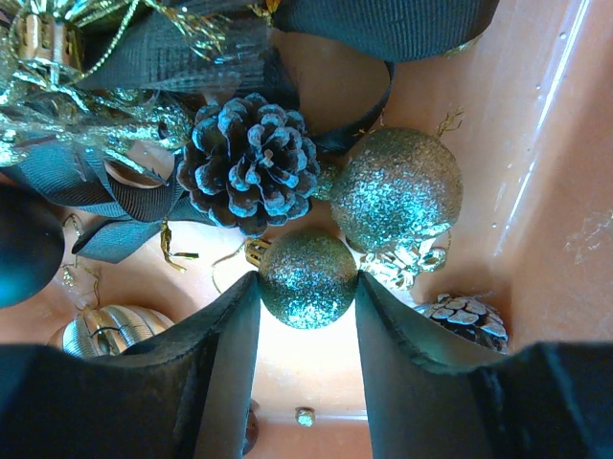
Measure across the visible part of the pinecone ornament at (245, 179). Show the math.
True size ≈ 3.6 cm
Opposite edges: (229, 227), (273, 104)
Apparent size = √((273 − 229)² + (227 − 104)²) = 131 px
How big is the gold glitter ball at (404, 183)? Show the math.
True size ≈ 3.6 cm
Opposite edges: (332, 210), (457, 164)
Apparent size = √((457 − 332)² + (210 − 164)²) = 133 px
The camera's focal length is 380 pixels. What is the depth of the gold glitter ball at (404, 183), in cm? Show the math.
Distance = focal length × true size / apparent size = 380 × 3.6 / 133 = 10.3 cm
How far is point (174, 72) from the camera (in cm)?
8.9
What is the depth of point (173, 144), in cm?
10.5
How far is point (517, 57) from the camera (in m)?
0.105
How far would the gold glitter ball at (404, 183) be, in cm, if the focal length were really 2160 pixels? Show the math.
Distance = focal length × true size / apparent size = 2160 × 3.6 / 133 = 58.5 cm
